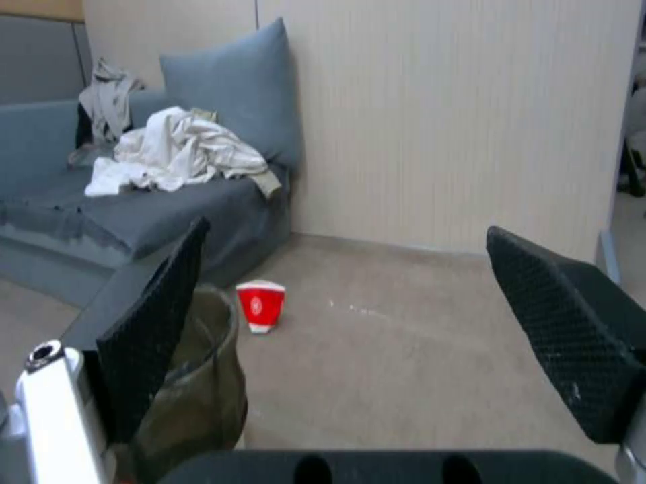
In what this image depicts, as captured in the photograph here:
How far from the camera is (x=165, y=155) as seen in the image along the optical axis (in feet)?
3.96

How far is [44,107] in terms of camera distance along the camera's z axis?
1621 millimetres

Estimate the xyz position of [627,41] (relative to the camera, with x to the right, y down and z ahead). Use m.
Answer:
(0.862, -0.431, 0.926)

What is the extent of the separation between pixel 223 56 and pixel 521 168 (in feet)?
3.78

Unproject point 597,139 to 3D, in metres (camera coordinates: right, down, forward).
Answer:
(0.842, -0.240, 1.001)

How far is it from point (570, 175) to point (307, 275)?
2.979ft

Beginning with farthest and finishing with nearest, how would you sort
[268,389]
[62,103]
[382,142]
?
[62,103] → [382,142] → [268,389]

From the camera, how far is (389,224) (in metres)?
1.34

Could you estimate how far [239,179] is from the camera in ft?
3.95

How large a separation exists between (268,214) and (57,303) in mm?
801

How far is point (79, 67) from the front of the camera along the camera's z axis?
1844 mm

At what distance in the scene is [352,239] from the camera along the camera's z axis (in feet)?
4.68

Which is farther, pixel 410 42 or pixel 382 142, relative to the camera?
pixel 382 142

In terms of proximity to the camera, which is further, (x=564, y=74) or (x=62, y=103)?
(x=62, y=103)

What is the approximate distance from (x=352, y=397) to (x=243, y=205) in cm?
65.7

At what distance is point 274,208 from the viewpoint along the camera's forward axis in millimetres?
1315

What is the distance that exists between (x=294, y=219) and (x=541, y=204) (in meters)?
0.97

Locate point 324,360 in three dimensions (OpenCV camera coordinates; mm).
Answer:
(1, 224, 837)

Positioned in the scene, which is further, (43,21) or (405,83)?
(43,21)

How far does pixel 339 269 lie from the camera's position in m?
1.22

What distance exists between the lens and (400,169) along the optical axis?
1274mm

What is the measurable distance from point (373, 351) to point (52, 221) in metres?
1.04

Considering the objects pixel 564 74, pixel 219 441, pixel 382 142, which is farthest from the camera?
pixel 382 142
